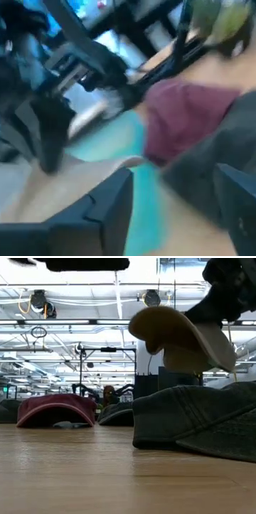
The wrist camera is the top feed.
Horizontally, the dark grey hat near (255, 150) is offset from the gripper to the right.
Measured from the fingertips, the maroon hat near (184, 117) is 11.0 in away.
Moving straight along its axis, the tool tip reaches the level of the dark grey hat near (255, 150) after 5.3 in.
